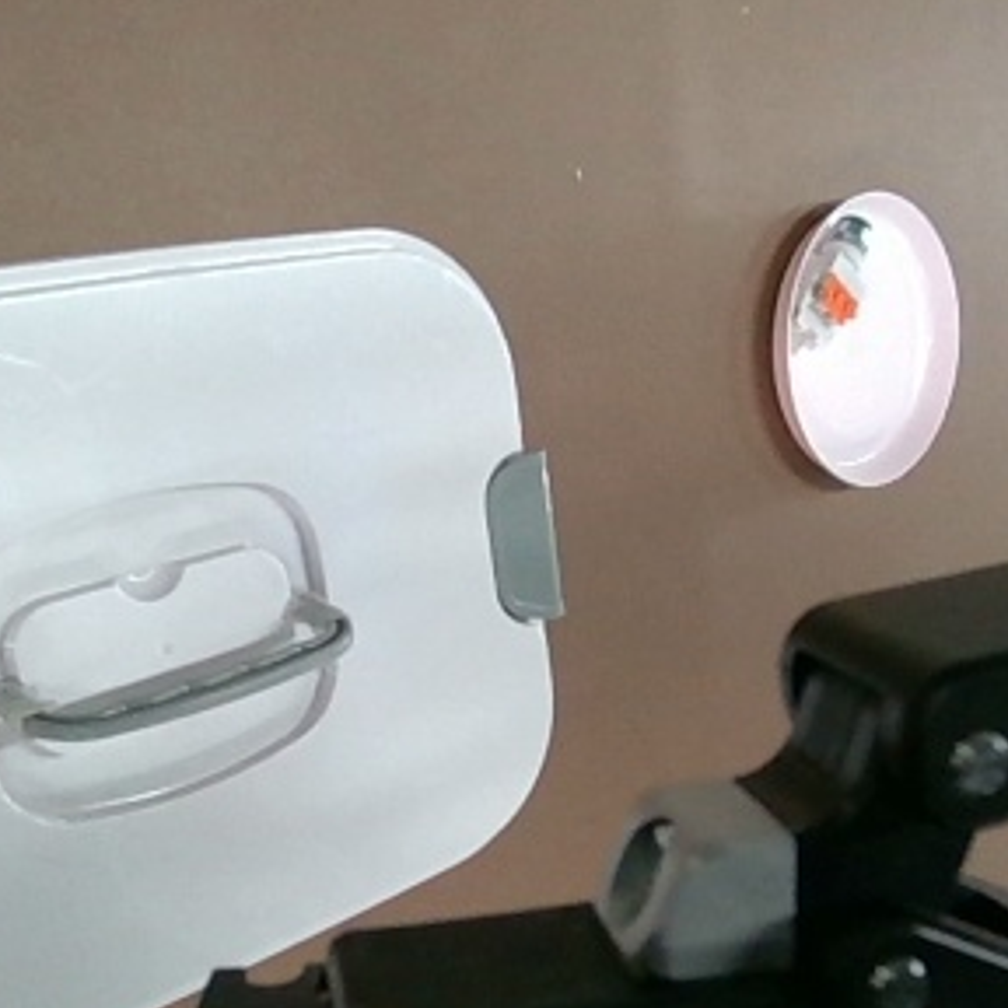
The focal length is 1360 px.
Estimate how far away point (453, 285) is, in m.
0.48
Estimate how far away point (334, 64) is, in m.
0.61
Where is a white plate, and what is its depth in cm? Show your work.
Pixel: (862, 383)
Edges: (866, 194), (866, 484)
Apparent size = 484 - 194 = 290 px
True size: about 18.1 cm
Distance = focal length * true size / apparent size = 1360 * 18.1 / 290 = 84.9 cm
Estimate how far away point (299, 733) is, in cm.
46.9
